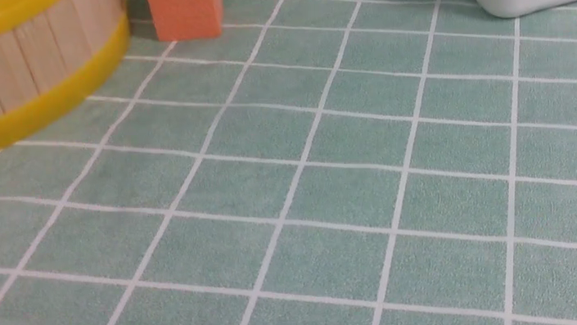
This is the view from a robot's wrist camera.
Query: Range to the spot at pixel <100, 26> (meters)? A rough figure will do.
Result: About 0.42m from the camera.
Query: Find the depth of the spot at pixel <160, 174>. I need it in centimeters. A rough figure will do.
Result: I'd say 36cm.
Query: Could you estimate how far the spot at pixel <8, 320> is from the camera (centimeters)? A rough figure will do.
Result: It's roughly 30cm from the lens.
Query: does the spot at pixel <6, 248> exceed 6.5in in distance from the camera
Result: yes
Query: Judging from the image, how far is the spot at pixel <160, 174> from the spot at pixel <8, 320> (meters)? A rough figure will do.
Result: 0.09m
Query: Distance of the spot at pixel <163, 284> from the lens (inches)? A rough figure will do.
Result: That's 12in.
